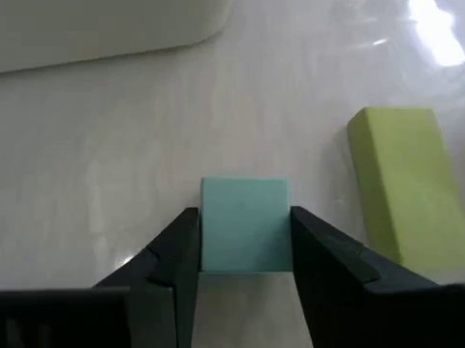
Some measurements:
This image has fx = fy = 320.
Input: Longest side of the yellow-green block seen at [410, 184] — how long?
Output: Approximately 63 millimetres
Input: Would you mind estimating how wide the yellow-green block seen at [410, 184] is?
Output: Approximately 34 millimetres
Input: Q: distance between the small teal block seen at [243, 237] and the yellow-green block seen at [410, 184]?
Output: Approximately 67 millimetres
